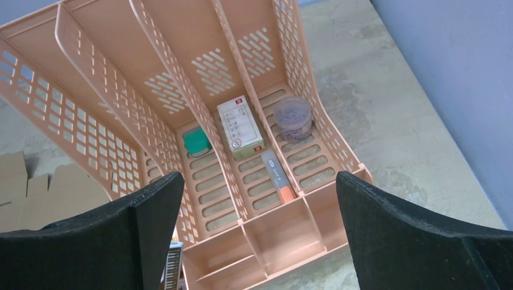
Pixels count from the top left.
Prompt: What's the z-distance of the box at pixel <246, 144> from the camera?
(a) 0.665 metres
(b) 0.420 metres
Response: (b) 0.420 metres

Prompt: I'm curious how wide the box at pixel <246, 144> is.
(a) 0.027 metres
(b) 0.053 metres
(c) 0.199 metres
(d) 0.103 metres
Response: (b) 0.053 metres

